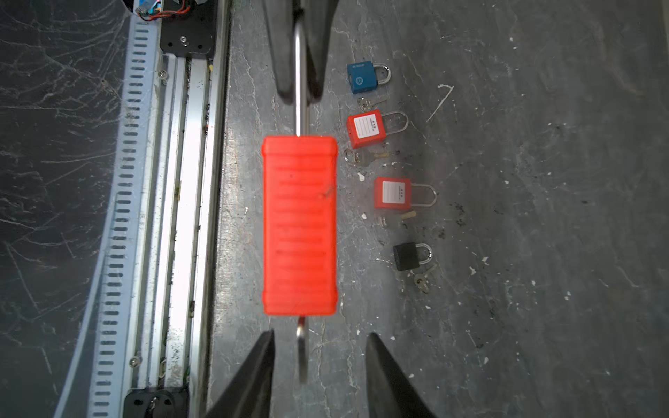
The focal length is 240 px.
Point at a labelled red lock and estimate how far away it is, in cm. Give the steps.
Pixel: (366, 128)
Endpoints: (374, 110), (382, 141)
Size in the image = sqrt((382 - 374)^2 + (141 - 110)^2) = 32 px
True size: about 4.2 cm
Depth = focal length * true size / size in the image = 240 * 4.2 / 32 = 31.5 cm
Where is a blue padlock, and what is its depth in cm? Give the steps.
Pixel: (363, 82)
Endpoints: (366, 61), (372, 89)
Size in the image = sqrt((372 - 366)^2 + (89 - 61)^2) = 29 px
True size: about 4.0 cm
Depth = focal length * true size / size in the image = 240 * 4.0 / 29 = 33.1 cm
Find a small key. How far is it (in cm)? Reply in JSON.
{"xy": [359, 157], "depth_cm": 33.6}
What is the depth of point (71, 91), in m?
0.318
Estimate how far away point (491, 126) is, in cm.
35.4
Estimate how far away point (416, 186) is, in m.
0.337
